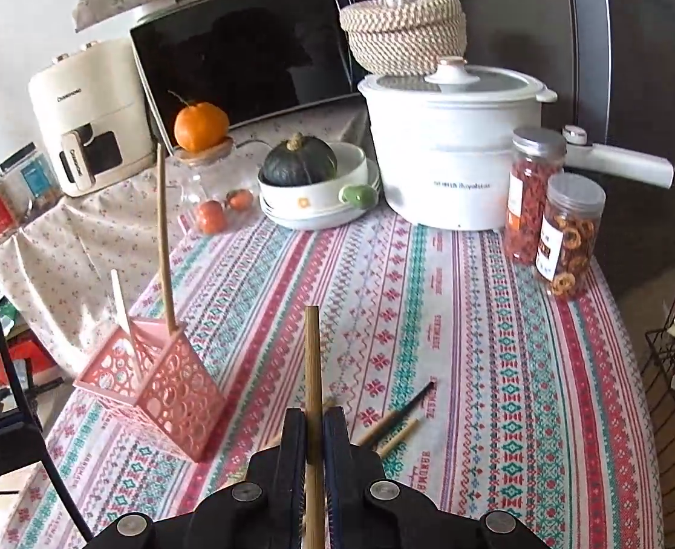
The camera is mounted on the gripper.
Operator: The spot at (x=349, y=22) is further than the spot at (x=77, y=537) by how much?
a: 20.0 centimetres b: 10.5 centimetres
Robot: a: 20.0 centimetres
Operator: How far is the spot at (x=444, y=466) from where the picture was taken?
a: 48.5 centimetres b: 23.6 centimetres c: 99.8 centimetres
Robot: b: 23.6 centimetres
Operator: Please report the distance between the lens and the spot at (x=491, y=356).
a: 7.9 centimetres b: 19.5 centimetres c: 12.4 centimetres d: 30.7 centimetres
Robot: d: 30.7 centimetres
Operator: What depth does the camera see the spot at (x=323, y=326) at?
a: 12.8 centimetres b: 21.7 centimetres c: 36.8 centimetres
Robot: c: 36.8 centimetres
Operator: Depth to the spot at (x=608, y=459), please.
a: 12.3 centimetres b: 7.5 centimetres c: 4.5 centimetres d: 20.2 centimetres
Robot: d: 20.2 centimetres
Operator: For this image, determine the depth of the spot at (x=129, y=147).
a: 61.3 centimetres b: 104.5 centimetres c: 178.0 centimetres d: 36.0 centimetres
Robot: a: 61.3 centimetres
